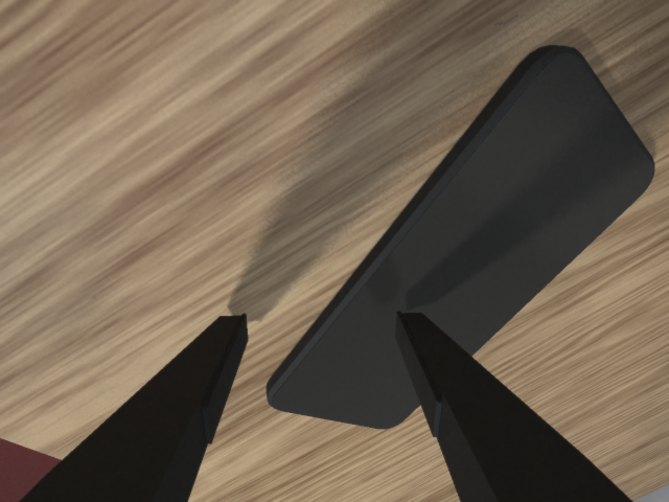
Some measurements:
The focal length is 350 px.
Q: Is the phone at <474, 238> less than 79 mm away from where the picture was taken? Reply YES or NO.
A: NO
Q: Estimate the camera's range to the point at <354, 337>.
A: 130 mm
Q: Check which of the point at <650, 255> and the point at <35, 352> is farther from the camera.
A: the point at <650, 255>
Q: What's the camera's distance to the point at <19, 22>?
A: 69 mm
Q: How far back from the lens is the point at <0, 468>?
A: 1399 mm
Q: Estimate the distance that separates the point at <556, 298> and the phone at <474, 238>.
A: 75 mm
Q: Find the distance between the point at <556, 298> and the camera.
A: 162 mm
